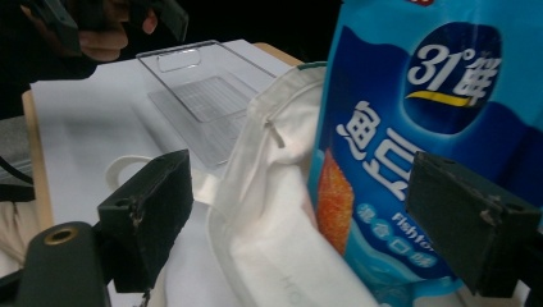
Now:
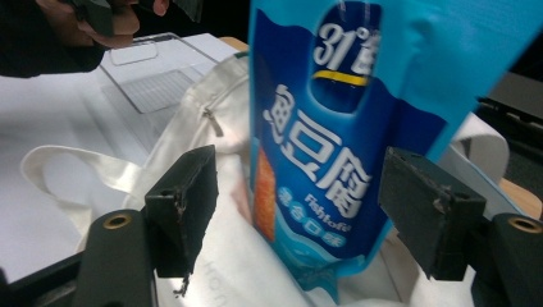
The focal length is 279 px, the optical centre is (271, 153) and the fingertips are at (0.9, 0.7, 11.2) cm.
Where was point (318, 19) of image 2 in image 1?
[418, 39]
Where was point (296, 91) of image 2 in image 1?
[385, 109]
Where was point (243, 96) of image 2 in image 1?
[303, 107]
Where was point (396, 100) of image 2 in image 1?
[527, 127]
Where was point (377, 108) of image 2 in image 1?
[494, 133]
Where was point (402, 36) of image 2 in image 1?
[534, 60]
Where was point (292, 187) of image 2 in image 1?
[376, 204]
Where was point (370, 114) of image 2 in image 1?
[483, 138]
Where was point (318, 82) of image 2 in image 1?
[414, 102]
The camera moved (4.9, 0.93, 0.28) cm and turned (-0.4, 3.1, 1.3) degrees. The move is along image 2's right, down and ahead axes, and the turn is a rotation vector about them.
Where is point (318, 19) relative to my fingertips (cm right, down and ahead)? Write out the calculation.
In image 1: (418, 39)
Lens distortion: small
Without the rotation = (418, 39) rotated by (0.4, -3.1, -1.3) degrees = (397, 37)
Disparity in x = 397 − 318 = 79 px
Pixels from centre = 397 − 271 = 126 px
Depth = (focal length × move right − pixels from centre × move ahead) / disparity = (279 × 4.9 − 126 × 0.28) / 79 = (1367.1 − 35.28) / 79 = 1331.82 / 79 = 16.9 cm
Right of the camera = (x − centre x) × depth / focal length = (318 − 271) × 16.9 / 279 = 2.8 cm
Down from the camera = (y − centre y) × depth / focal length = (19 − 153) × 16.9 / 279 = -8.1 cm
Offset = (right, down, depth) − fingertips = (2.8, -8.1, 16.9) − (0.9, 0.7, 11.2) = (1.9, -8.8, 5.7) cm
Would the fingertips close on that exact spot? no
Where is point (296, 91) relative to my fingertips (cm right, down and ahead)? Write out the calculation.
In image 1: (385, 109)
Lens distortion: small
Without the rotation = (385, 109) rotated by (0.4, -3.1, -1.3) degrees = (367, 106)
Disparity in x = 367 − 296 = 71 px
Pixels from centre = 367 − 271 = 96 px
Depth = (focal length × move right − pixels from centre × move ahead) / disparity = (279 × 4.9 − 96 × 0.28) / 71 = (1367.1 − 26.88) / 71 = 1340.22 / 71 = 18.9 cm
Right of the camera = (x − centre x) × depth / focal length = (296 − 271) × 18.9 / 279 = 1.7 cm
Down from the camera = (y − centre y) × depth / focal length = (91 − 153) × 18.9 / 279 = -4.2 cm
Offset = (right, down, depth) − fingertips = (1.7, -4.2, 18.9) − (0.9, 0.7, 11.2) = (0.8, -4.9, 7.7) cm
Would the fingertips close on that exact spot? no
